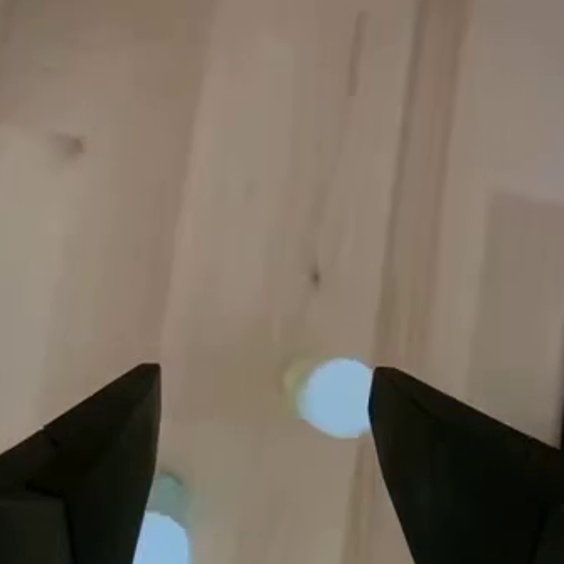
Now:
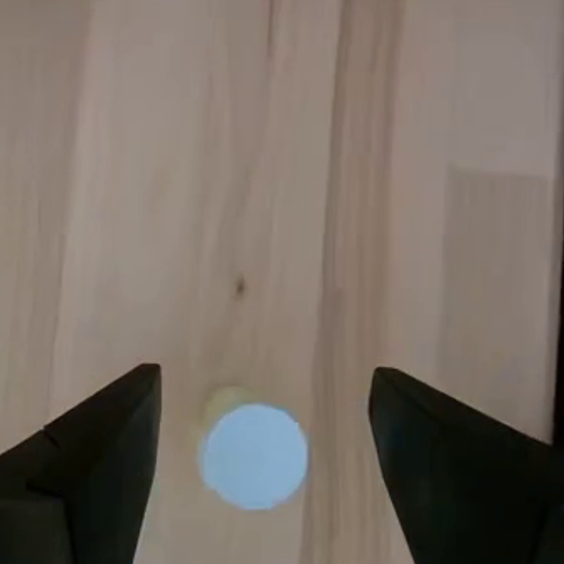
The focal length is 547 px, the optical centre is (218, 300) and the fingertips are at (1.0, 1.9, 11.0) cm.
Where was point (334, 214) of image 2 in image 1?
[395, 223]
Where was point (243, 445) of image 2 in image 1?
[336, 391]
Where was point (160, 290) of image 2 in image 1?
[250, 275]
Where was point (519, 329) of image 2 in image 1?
[540, 333]
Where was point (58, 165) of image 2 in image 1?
[174, 168]
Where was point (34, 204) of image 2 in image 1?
[153, 198]
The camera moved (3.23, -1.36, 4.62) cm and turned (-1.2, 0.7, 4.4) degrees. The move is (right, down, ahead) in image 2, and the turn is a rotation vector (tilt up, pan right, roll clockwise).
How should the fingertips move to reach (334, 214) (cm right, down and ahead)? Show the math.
In image 1: (395, 223)
Lens distortion: small
Without the rotation = (395, 223) rotated by (1.2, -0.7, -4.4) degrees = (381, 198)
Shift in x = 381 - 334 = 47 px
Pixels from centre = 381 - 218 = 163 px
Depth = (focal length * move right - pixels from centre * move ahead) / shift = (547 * 3.23 - 163 * 4.62) / 47 = (1766.81 - 753.06) / 47 = 1013.75 / 47 = 21.6 cm
Right of the camera = (x - centre x) * depth / focal length = (334 - 218) * 21.6 / 547 = 4.6 cm
Down from the camera = (y - centre y) * depth / focal length = (214 - 300) * 21.6 / 547 = -3.4 cm
From the fingertips = (right, down, depth) - fingertips = (4.6, -3.4, 21.6) - (1.0, 1.9, 11.0) = (3.6, -5.3, 10.6) cm
Between the fingers? no
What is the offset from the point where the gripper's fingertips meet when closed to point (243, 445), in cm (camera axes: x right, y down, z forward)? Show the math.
In image 1: (336, 391)
Lens distortion: small
Without the rotation = (336, 391) rotated by (1.2, -0.7, -4.4) degrees = (335, 370)
Shift in x = 335 - 243 = 92 px
Pixels from centre = 335 - 218 = 117 px
Depth = (focal length * move right - pixels from centre * move ahead) / shift = (547 * 3.23 - 117 * 4.62) / 92 = (1766.81 - 540.54) / 92 = 1226.27 / 92 = 13.3 cm
Right of the camera = (x - centre x) * depth / focal length = (243 - 218) * 13.3 / 547 = 0.6 cm
Down from the camera = (y - centre y) * depth / focal length = (445 - 300) * 13.3 / 547 = 3.5 cm
From the fingertips = (right, down, depth) - fingertips = (0.6, 3.5, 13.3) - (1.0, 1.9, 11.0) = (-0.4, 1.6, 2.3) cm
Between the fingers? no
